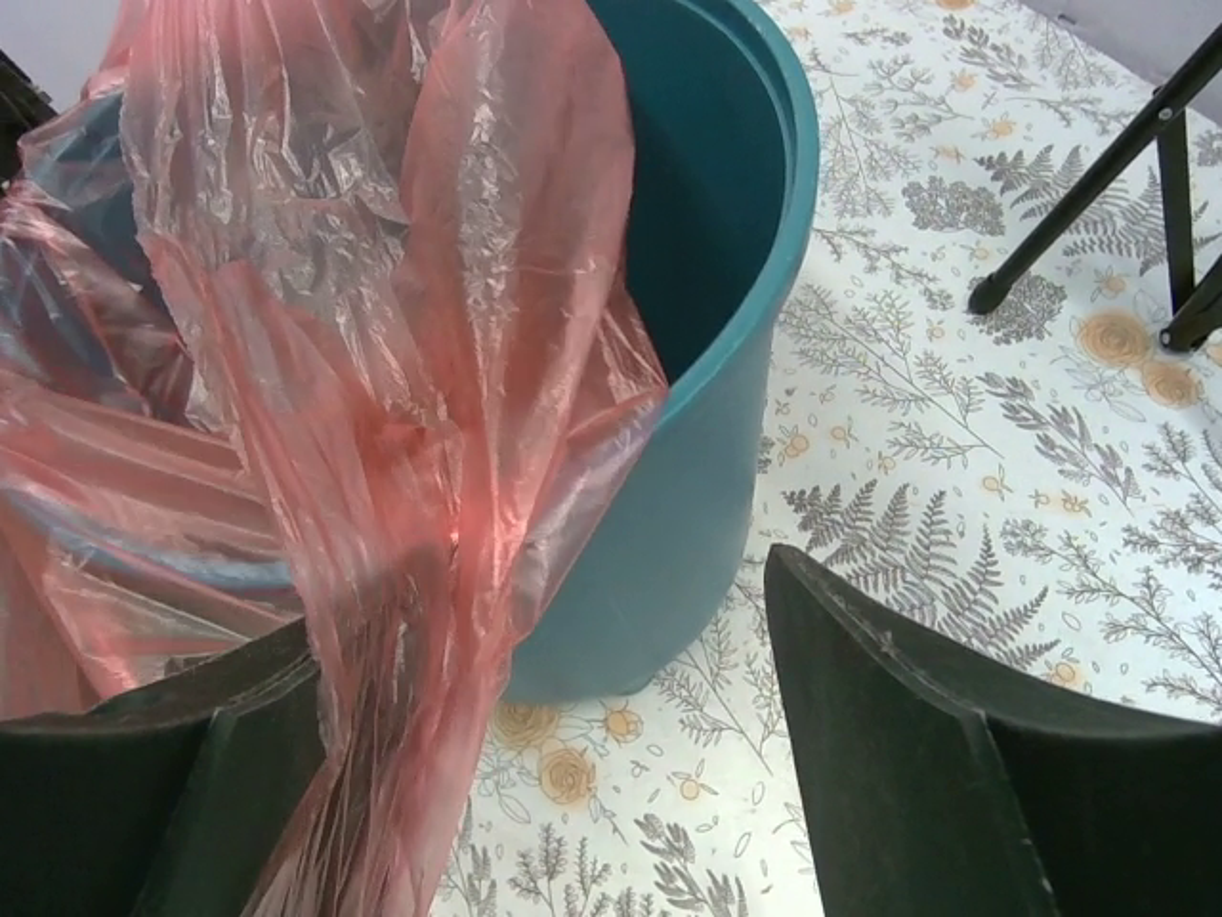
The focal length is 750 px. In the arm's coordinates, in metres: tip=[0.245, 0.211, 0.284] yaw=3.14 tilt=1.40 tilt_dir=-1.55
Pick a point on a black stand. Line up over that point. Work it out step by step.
Black stand: pixel (1159, 123)
Going straight down, the gripper lands at: (700, 767)
Offset right in the image ~ 0.230 m
Offset up in the image ~ 0.239 m
Image right, in the arm's axes = (cos(yaw), sin(yaw)) = (cos(3.14), sin(3.14)) = (-1.000, 0.002)
Image up, in the arm's axes = (-sin(yaw), cos(yaw)) = (-0.002, -1.000)
Move = offset right * image right + offset up * image up = 0.230 * (-1.000, 0.002) + 0.239 * (-0.002, -1.000) = (-0.230, -0.239) m
Target = tip + move = (0.245, 0.211) + (-0.230, -0.239) = (0.015, -0.028) m
Distance to move = sqrt((-0.230)**2 + (-0.239)**2) = 0.332 m
Lined up already (within 0.02 m)? 0.332 >= 0.02, so no
